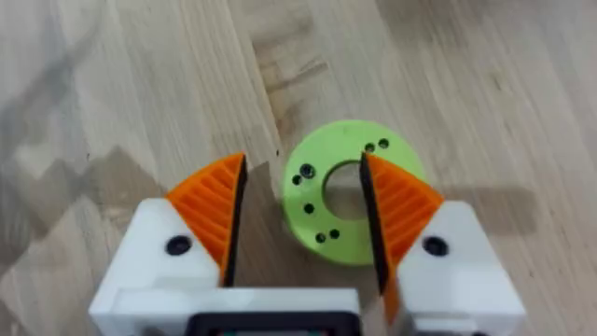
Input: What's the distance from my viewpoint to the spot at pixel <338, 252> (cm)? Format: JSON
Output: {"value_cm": 20.9}
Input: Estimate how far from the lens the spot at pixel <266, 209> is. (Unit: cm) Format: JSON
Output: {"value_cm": 23.0}
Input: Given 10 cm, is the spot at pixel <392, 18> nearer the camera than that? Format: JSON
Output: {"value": false}
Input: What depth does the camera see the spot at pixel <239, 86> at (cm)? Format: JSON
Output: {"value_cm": 24.6}
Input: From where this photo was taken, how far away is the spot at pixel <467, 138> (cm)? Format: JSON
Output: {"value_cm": 22.4}
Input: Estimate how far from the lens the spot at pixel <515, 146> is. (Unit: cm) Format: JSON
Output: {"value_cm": 22.0}
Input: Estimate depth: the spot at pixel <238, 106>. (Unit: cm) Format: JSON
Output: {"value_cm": 24.3}
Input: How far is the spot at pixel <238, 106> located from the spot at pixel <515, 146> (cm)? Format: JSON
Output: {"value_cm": 18.7}
